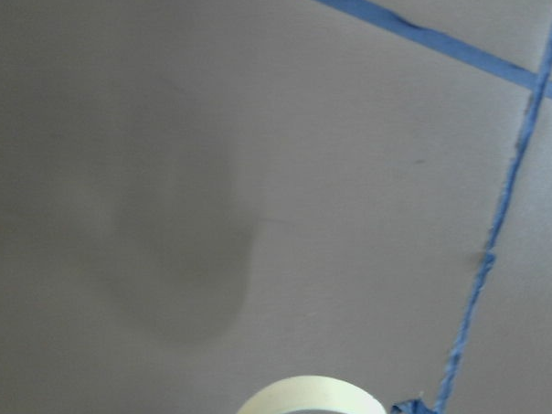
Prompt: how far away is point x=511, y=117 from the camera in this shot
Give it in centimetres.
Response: roughly 25.5 cm

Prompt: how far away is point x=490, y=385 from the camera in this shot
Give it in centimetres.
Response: roughly 28.2 cm

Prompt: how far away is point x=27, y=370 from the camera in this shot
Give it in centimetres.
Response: roughly 19.7 cm

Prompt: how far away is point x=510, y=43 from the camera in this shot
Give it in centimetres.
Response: roughly 24.7 cm

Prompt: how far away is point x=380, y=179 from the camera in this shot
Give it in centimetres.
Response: roughly 23.6 cm

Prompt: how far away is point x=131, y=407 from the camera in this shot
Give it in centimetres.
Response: roughly 21.3 cm

